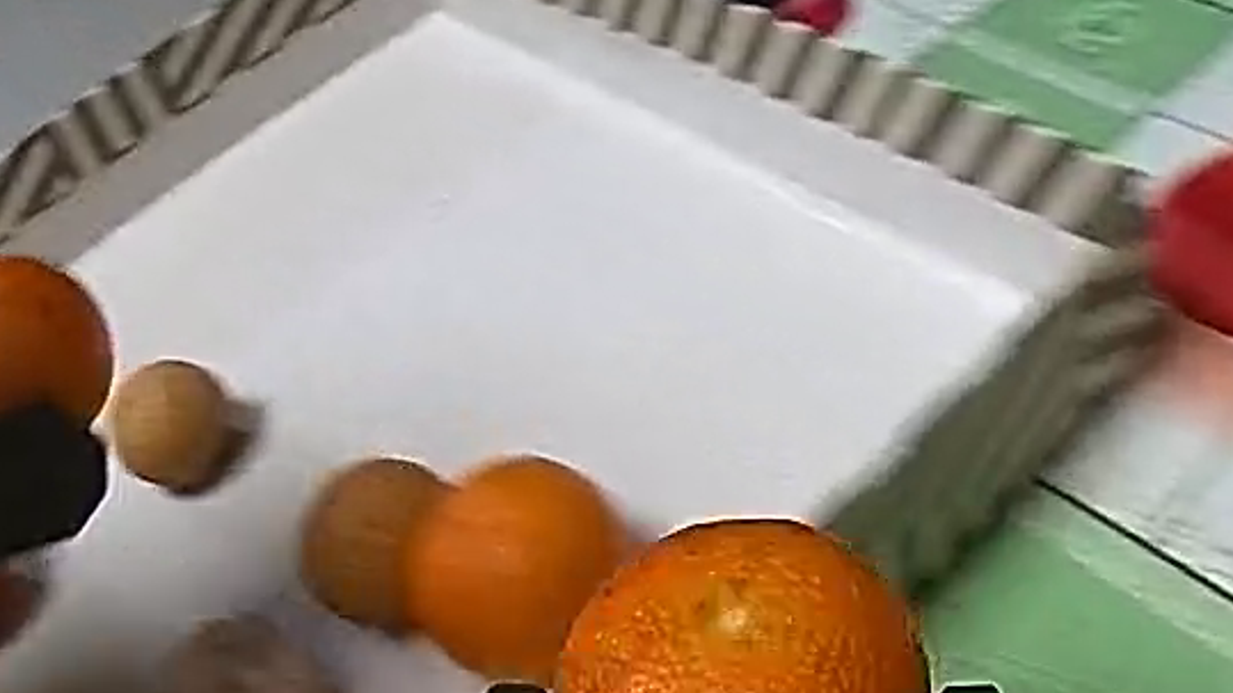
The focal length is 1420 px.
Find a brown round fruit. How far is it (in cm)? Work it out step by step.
Pixel: (367, 508)
Opposite edges: (345, 615), (387, 458)
Apparent span = √((387 - 345)² + (615 - 458)²) = 163 px
Real span ≈ 2.6 cm
Depth = focal length · real span / apparent span = 1420 · 2.6 / 163 = 22.7 cm
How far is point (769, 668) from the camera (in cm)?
11.5
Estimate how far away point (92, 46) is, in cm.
235.1
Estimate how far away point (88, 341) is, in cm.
17.7
